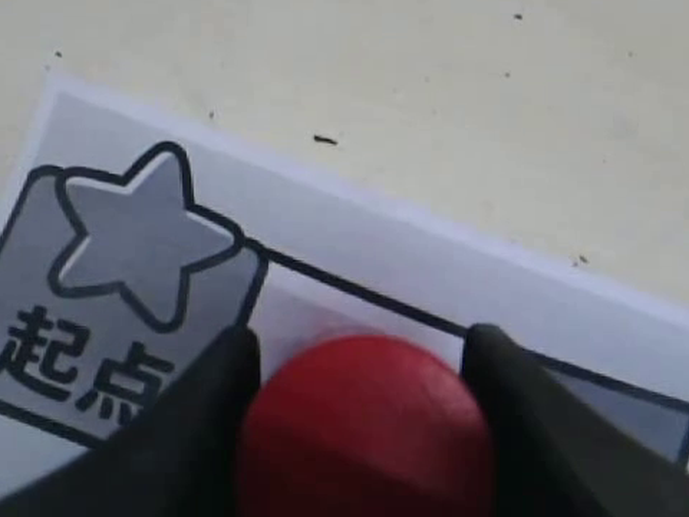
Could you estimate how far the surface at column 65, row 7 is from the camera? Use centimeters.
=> About 15.2 centimeters
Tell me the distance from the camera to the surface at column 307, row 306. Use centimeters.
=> About 14.8 centimeters
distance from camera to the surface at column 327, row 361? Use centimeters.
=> About 8.9 centimeters
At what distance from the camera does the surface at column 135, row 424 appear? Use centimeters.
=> About 8.9 centimeters
